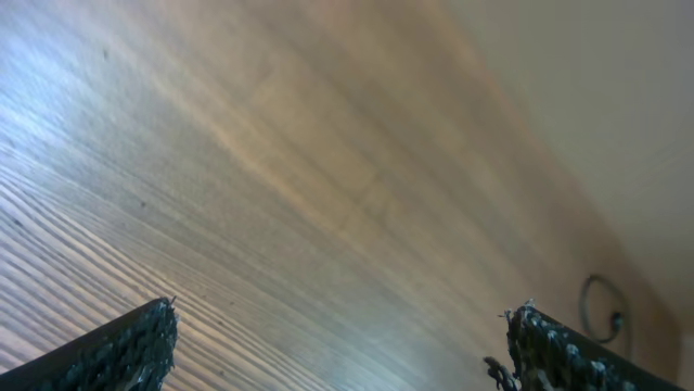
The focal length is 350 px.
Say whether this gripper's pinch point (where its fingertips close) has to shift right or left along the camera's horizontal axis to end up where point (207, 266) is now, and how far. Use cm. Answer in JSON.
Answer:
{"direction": "left", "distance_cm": 12.3}

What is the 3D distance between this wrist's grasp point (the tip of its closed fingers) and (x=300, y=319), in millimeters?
273

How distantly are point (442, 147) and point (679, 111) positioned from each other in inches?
12.99

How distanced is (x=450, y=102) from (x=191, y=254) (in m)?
0.382

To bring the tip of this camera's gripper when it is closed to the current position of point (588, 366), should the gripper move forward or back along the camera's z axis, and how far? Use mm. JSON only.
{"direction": "back", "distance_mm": 28}

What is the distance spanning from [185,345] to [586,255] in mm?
676

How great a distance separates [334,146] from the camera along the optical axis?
38.7 centimetres

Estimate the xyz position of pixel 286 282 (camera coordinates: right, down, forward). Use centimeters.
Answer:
(-6.0, 8.5, 34.5)

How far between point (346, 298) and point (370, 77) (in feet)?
0.841

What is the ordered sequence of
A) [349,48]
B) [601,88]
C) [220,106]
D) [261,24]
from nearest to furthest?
[220,106]
[261,24]
[349,48]
[601,88]

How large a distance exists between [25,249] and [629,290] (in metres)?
0.955

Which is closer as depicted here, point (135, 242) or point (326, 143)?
point (135, 242)

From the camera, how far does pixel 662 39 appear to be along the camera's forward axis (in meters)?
0.423

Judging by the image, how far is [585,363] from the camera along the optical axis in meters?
0.068

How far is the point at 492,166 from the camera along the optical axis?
52.7 cm

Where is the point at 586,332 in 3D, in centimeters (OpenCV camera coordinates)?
(42.5, 24.3, 62.1)

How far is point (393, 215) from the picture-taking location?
42.0 cm

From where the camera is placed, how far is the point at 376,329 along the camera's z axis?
0.395 metres

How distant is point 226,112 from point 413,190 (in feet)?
0.778

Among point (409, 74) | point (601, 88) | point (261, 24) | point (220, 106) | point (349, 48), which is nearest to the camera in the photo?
point (220, 106)

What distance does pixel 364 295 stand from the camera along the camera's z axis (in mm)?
390

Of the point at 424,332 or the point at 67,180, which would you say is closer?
the point at 67,180

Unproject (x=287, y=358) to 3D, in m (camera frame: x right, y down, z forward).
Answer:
(-0.058, 0.157, 0.339)

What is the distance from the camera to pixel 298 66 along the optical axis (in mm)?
373

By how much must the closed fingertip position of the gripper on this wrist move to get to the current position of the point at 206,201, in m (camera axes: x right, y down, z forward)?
(-0.125, -0.029, 0.219)

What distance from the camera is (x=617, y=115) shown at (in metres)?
0.525

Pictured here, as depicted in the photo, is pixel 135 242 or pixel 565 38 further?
pixel 565 38
